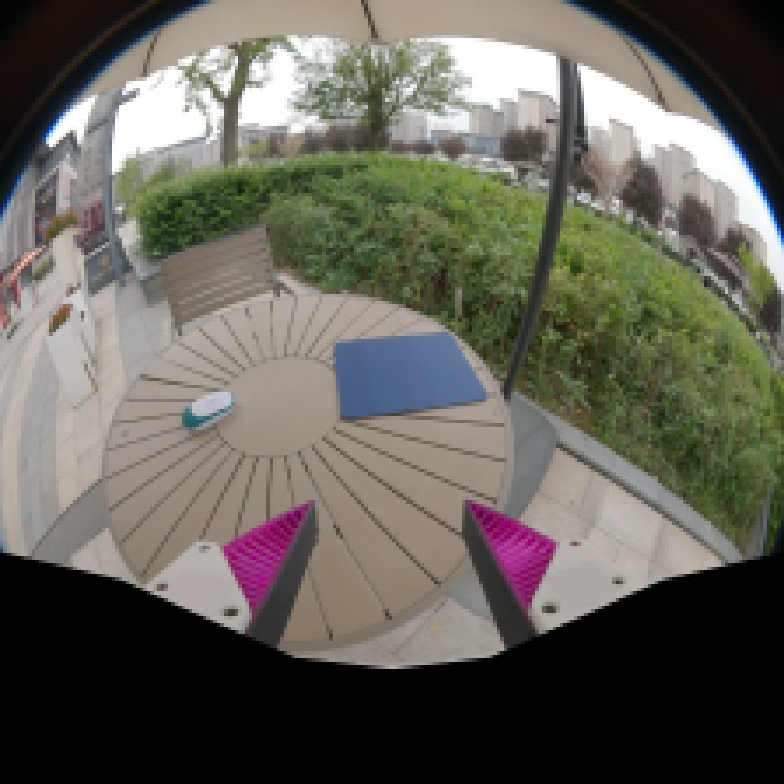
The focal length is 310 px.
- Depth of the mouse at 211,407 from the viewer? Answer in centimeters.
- 44 centimeters
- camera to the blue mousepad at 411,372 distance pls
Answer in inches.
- 22 inches
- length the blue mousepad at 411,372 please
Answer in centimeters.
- 26 centimeters
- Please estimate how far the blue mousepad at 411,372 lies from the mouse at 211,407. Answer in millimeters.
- 358 millimeters
